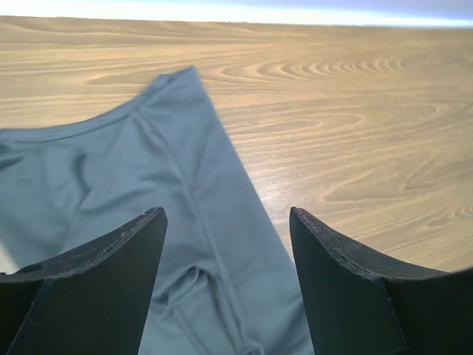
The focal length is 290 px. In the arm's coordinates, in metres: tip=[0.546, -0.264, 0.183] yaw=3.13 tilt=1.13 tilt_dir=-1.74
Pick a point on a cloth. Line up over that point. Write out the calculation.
Cloth: at (76, 180)
Going straight down, the gripper lands at: (184, 228)
Gap right in the image ≈ -0.105 m
Gap up in the image ≈ 0.044 m
Image right, in the arm's axes = (cos(yaw), sin(yaw)) = (cos(3.13), sin(3.13)) = (-1.000, 0.012)
Image up, in the arm's axes = (-sin(yaw), cos(yaw)) = (-0.012, -1.000)
Move = gap right * image right + gap up * image up = -0.105 * (-1.000, 0.012) + 0.044 * (-0.012, -1.000) = (0.104, -0.045) m
Target = tip + move = (0.546, -0.264) + (0.104, -0.045) = (0.650, -0.309) m
Length of the move = sqrt(0.104^2 + (-0.045)^2) = 0.113 m
Lined up before the move (within 0.02 m)? 0.113 >= 0.02, so no
